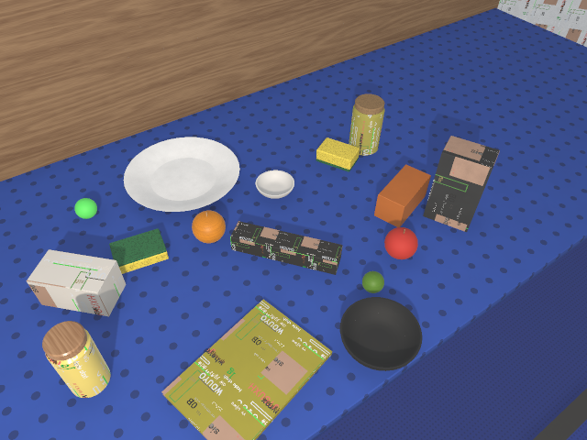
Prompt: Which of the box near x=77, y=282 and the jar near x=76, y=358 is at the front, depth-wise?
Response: jar

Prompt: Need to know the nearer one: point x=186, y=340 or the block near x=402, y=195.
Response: point x=186, y=340

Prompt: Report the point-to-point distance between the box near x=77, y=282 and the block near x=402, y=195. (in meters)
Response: 0.620

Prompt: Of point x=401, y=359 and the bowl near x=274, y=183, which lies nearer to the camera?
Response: point x=401, y=359

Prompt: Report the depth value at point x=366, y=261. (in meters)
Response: 0.922

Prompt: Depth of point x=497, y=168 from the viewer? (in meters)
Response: 1.121

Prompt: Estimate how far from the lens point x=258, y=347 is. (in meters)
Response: 0.783

